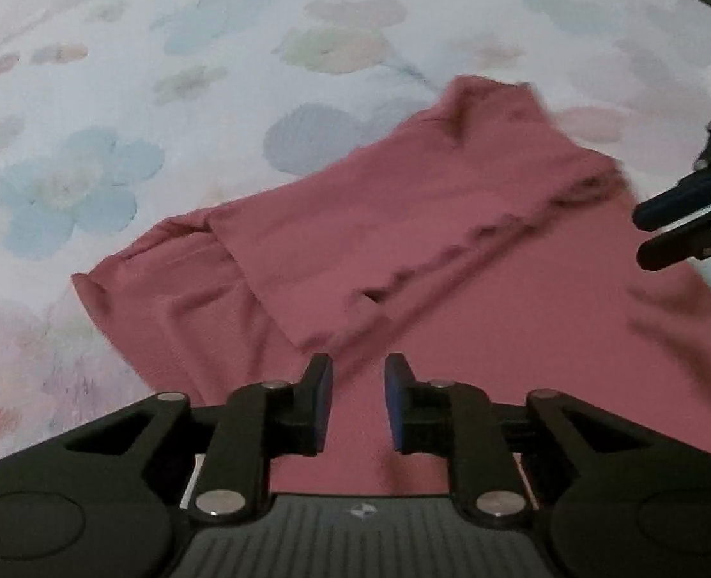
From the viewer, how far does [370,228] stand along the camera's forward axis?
32.6 cm

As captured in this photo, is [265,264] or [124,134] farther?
[124,134]

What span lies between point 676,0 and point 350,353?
2.678 feet

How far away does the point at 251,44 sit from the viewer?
0.459m

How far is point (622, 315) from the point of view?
286 mm

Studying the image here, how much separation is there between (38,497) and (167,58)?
51.3 centimetres

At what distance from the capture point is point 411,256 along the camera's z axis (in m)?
0.311

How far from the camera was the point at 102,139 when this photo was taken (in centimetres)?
38.7

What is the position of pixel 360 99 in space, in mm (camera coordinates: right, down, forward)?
(4, -174, 414)

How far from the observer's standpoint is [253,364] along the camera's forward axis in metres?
0.271

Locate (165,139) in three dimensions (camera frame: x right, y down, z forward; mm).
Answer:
(-170, -130, 385)

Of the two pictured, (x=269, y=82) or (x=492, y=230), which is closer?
(x=492, y=230)

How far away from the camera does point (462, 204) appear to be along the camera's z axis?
0.337 m

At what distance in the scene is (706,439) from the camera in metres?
0.236

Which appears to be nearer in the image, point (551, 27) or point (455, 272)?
point (455, 272)

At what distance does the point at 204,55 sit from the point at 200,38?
4.1 cm

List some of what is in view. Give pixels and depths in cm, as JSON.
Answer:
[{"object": "pink garment", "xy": [487, 285], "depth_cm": 29.9}, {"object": "floral sheet", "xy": [103, 36], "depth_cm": 48.8}]

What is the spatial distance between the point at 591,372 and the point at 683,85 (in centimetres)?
46.5
